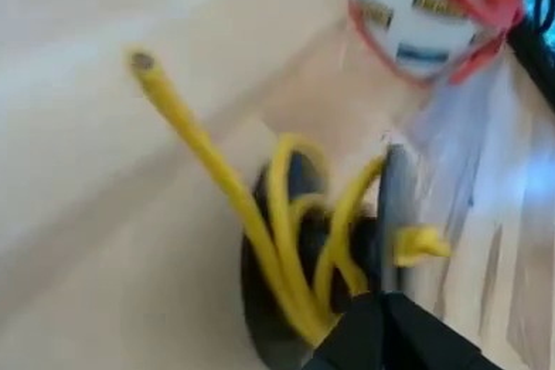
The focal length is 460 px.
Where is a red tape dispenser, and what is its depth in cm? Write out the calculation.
Position in the image: (435, 20)
Edges: (356, 28), (511, 28)
Size in pixels = 511 - 356 = 155 px
Actual size ~ 9.2 cm
Depth = focal length * actual size / size in pixels = 460 * 9.2 / 155 = 27.3 cm
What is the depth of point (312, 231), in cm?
14.6
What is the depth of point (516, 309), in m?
0.270
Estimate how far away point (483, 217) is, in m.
0.288
